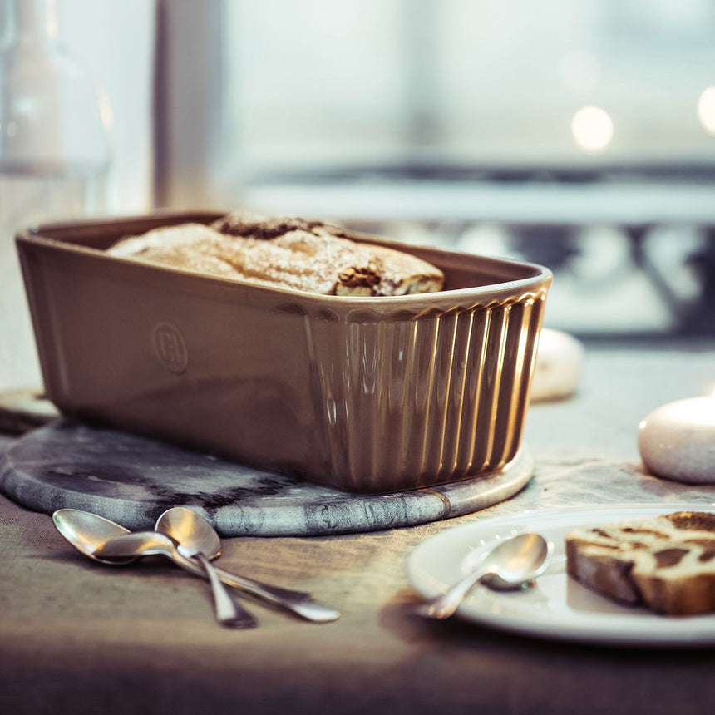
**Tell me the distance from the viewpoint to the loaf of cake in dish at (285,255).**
Roughly 32 inches.

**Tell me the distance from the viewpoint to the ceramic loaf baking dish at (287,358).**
Roughly 29 inches.

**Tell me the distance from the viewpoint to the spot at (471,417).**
Roughly 29 inches.

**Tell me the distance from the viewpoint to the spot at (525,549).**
Roughly 25 inches.

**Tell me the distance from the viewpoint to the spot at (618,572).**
Roughly 24 inches.

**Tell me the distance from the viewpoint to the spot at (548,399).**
Roughly 40 inches.

